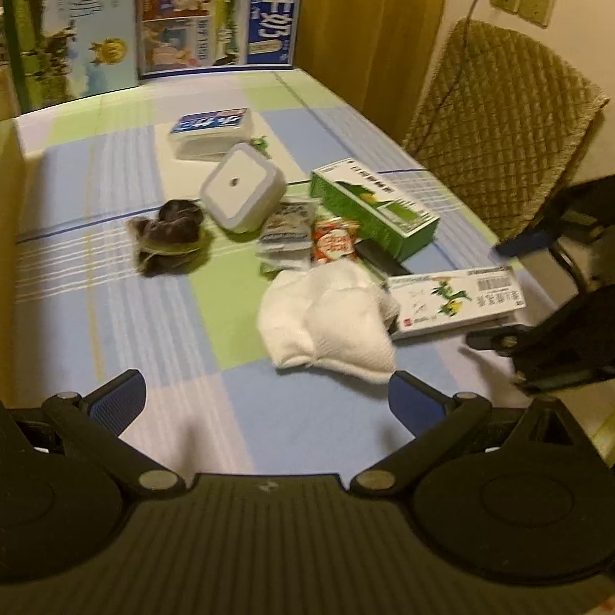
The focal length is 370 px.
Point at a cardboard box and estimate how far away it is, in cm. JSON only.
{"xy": [395, 219], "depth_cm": 29.8}
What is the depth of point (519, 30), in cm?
54.2
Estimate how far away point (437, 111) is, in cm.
78.6
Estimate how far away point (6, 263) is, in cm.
24.5
